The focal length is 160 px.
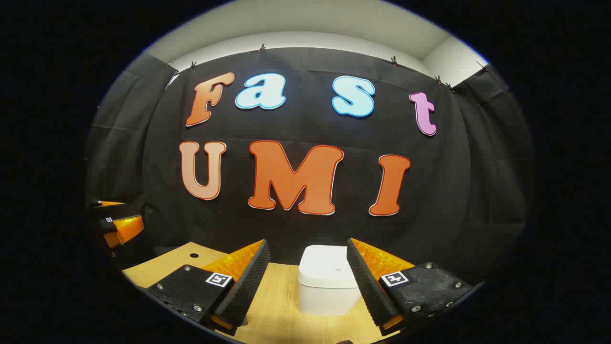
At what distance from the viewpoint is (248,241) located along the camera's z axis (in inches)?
24.61

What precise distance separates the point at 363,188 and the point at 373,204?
0.09 metres

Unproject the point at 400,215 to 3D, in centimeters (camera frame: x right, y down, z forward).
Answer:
(42.8, 20.3, 58.1)

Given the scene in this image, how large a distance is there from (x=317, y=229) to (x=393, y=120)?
0.63 meters

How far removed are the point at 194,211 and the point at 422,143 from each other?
3.939ft

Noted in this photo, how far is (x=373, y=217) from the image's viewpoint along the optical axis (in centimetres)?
58.6

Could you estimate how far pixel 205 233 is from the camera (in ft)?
2.07

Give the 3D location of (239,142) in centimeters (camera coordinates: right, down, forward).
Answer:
(-27.3, -15.6, 56.1)

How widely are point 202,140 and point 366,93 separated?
780mm

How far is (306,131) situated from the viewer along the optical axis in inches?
22.02

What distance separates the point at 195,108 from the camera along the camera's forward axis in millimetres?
548

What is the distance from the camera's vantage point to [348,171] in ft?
1.86

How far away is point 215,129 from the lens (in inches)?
21.96

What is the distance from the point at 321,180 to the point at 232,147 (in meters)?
0.39

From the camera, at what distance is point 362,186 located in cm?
57.3

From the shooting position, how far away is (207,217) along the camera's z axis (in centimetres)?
61.4

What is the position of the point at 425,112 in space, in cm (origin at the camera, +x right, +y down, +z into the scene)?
(60.7, -37.0, 53.4)

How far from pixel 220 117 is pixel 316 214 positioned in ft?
2.08
